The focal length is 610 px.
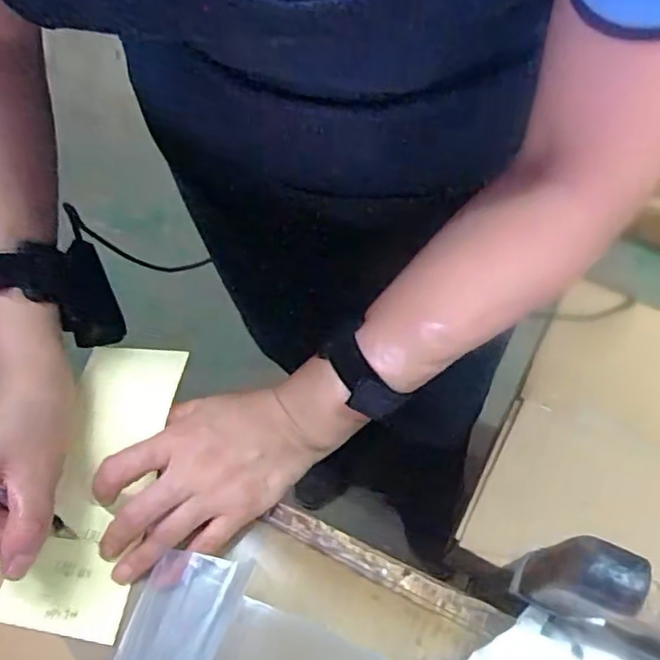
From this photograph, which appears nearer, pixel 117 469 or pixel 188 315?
pixel 117 469

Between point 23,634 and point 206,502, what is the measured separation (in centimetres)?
15.2

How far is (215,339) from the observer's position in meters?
1.10

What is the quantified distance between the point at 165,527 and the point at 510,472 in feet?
1.33

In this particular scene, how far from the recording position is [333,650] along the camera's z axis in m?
0.33

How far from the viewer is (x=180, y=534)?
350 millimetres

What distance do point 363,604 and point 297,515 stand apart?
2.73 inches

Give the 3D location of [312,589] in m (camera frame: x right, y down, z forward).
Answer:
(-0.011, 0.159, 0.350)

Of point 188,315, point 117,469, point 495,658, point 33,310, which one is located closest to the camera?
point 495,658

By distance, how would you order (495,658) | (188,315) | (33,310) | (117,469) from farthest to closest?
1. (188,315)
2. (33,310)
3. (117,469)
4. (495,658)

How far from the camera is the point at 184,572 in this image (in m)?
0.34

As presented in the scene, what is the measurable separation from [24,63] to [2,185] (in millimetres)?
86

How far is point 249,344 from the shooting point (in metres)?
1.18

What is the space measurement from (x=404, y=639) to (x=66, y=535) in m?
0.22

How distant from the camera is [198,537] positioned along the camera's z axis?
13.94 inches

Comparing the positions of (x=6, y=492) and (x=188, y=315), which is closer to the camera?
(x=6, y=492)

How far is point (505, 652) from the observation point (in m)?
0.32

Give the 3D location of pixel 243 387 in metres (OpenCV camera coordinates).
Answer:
(-0.160, 0.118, 1.140)

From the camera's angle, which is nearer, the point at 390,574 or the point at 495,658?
the point at 495,658

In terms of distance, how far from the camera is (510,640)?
0.32 meters

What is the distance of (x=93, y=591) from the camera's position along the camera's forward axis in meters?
0.37

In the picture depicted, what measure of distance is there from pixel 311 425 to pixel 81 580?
0.17 m

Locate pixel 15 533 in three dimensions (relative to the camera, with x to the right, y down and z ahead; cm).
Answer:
(-17.3, 11.5, 32.8)
